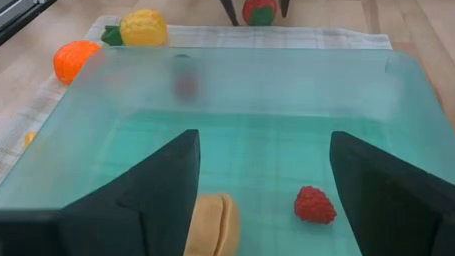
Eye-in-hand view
**Question:** Would swinging the camera right bring the small red strawberry @ [314, 206] closer to the middle of the image?
**Answer:** Yes

**Question:** Would a gripper nudging the small red strawberry @ [314, 206] straight to the image's closest side edge push it left or right?
**Answer:** Right

